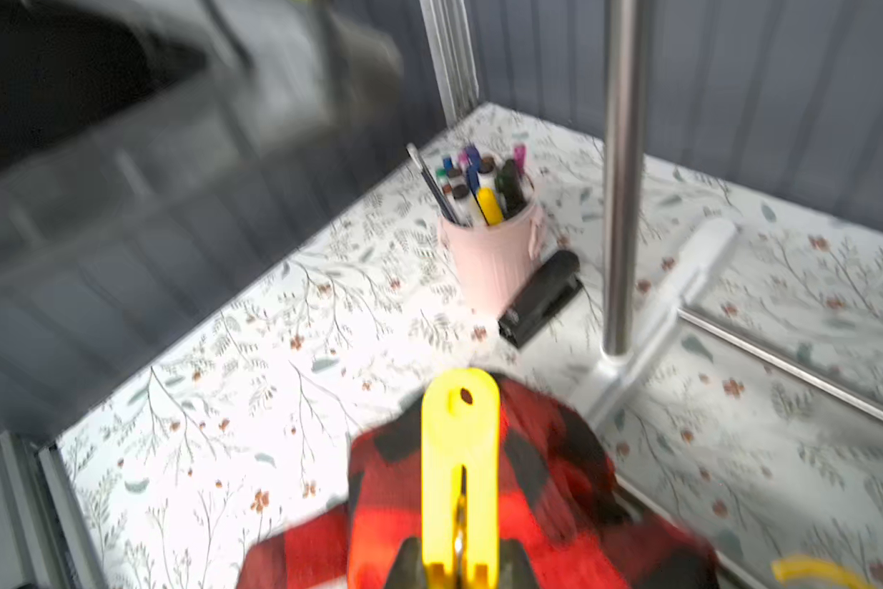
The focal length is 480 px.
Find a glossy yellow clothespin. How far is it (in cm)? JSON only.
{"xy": [442, 454], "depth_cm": 8.6}
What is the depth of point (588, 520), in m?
0.224
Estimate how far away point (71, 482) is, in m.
0.489
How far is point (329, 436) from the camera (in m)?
0.462
